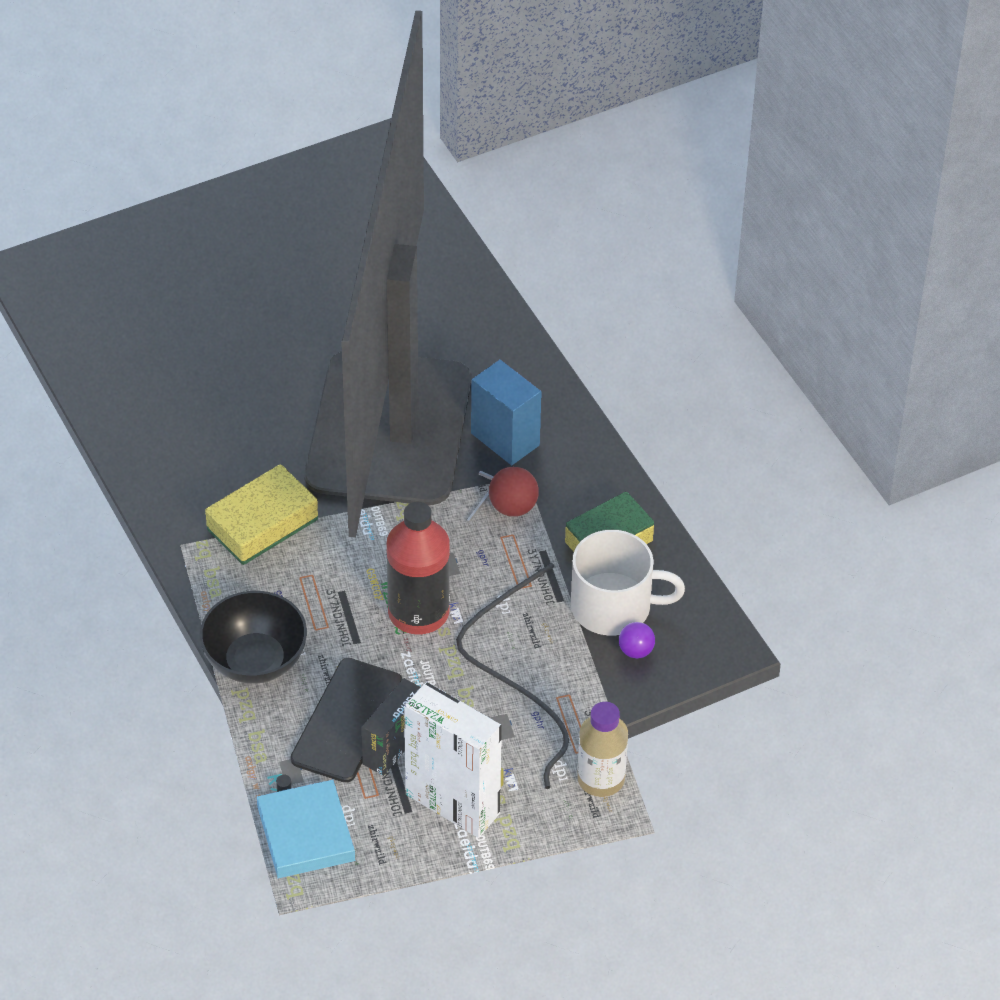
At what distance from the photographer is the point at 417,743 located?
344.0 cm

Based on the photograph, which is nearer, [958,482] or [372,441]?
[372,441]

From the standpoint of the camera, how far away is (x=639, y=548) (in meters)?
3.67

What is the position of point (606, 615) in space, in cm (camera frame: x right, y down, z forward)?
(11.7, 12.7, 364.1)

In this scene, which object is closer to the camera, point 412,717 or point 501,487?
point 412,717

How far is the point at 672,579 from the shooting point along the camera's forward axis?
11.940 ft

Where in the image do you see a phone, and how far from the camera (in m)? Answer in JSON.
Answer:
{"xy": [343, 720], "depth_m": 3.579}

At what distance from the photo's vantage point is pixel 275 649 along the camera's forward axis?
3.65 meters

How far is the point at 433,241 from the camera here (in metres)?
4.06

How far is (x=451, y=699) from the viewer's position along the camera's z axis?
3.41 meters

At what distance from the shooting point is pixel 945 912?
4.49 m

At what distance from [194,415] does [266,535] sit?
0.750ft

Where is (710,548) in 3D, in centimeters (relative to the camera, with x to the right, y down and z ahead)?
(31.0, 7.2, 489.4)

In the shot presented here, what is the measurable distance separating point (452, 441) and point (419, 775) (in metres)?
0.50

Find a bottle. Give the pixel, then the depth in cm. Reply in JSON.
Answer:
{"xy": [418, 572], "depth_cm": 358.2}

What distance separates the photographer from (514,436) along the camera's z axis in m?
3.79

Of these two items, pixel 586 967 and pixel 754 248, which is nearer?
pixel 586 967

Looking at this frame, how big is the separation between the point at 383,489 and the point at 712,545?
119.9 cm

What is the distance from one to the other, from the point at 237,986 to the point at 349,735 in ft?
3.09
